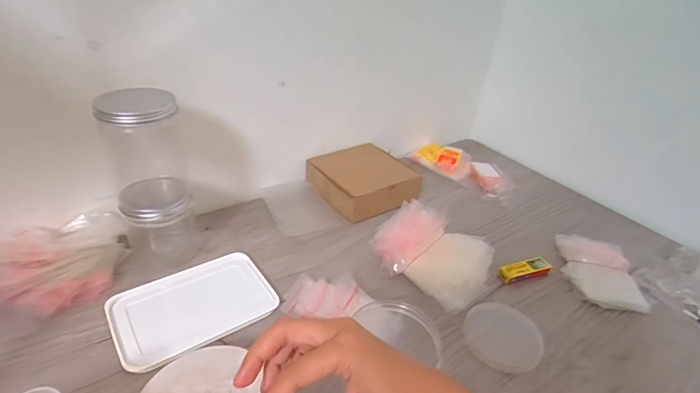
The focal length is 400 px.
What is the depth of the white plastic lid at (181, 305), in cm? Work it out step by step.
Edge pixels: (112, 341), (270, 285)
Real size ≈ 21.9 cm
Apparent size = √((270 − 112)² + (341 − 285)²) = 168 px
Distance from the camera = focal length × real size ÷ apparent size = 400 × 21.9 ÷ 168 = 52.1 cm
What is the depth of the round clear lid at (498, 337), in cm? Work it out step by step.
Edge pixels: (463, 337), (543, 338)
Real size ≈ 10.5 cm
Apparent size = √((543 − 463)² + (338 − 337)²) = 80 px
Distance from the camera = focal length × real size ÷ apparent size = 400 × 10.5 ÷ 80 = 52.5 cm
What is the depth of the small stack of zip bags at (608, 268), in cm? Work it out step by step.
Edge pixels: (555, 236), (649, 312)
Real size ≈ 19.2 cm
Apparent size = √((649 − 555)² + (312 − 236)²) = 121 px
Distance from the camera = focal length × real size ÷ apparent size = 400 × 19.2 ÷ 121 = 63.5 cm
